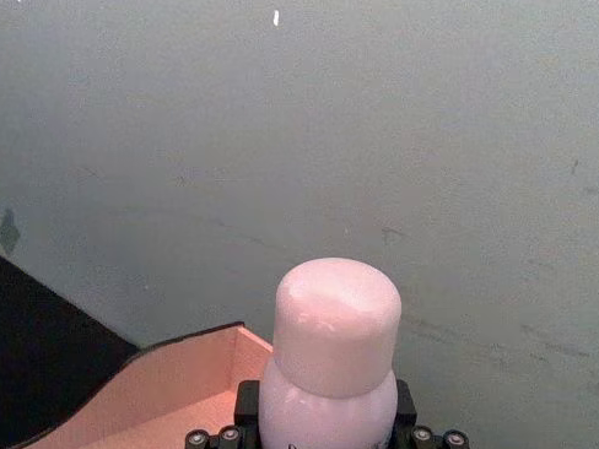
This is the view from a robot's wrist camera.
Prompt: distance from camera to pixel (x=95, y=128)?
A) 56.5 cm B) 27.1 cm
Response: A

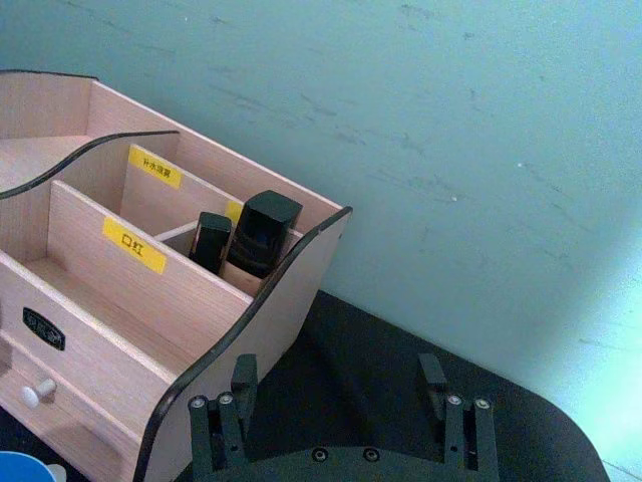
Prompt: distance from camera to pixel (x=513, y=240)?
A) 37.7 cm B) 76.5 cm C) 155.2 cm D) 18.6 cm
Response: A

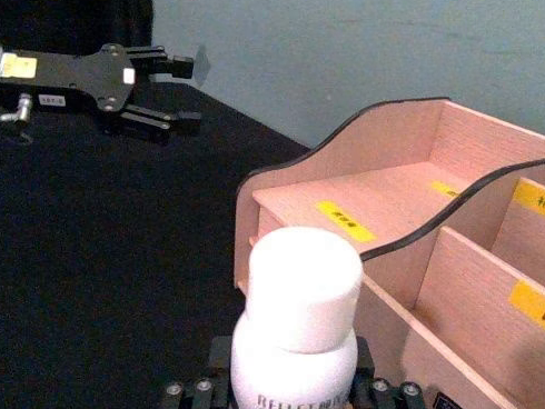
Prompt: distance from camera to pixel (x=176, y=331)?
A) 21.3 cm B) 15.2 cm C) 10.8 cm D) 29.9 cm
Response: D

